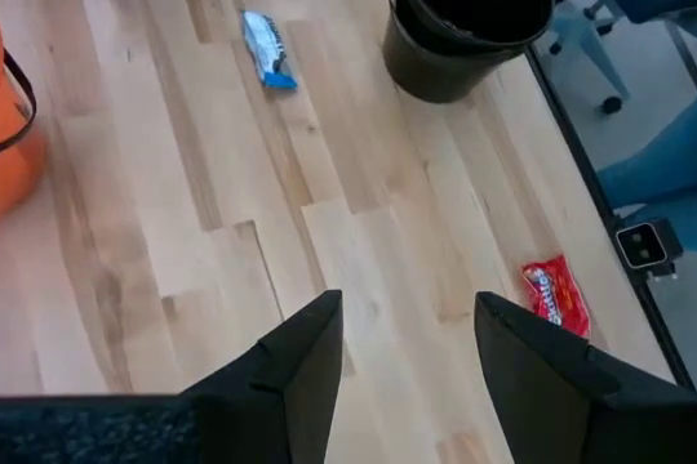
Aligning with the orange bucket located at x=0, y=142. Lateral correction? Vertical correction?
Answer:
22.4 centimetres to the left, then 2.5 centimetres up
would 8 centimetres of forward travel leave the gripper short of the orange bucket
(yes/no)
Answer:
Yes
